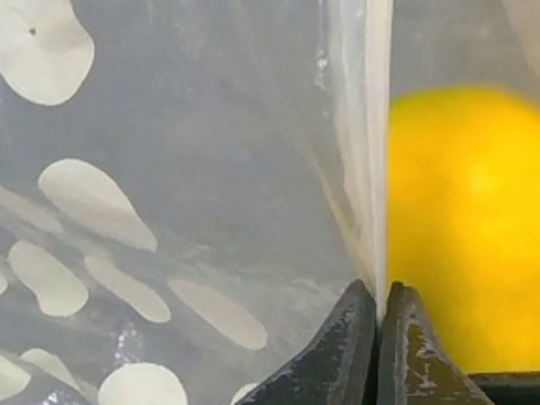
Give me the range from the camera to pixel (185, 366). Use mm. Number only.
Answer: 321
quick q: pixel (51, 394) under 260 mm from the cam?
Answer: No.
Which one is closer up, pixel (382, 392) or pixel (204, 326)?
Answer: pixel (382, 392)
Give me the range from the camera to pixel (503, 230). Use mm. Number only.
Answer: 144
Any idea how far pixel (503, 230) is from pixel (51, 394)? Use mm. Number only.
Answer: 250
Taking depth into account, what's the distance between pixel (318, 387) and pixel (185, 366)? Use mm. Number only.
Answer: 233
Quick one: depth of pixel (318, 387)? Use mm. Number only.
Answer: 95
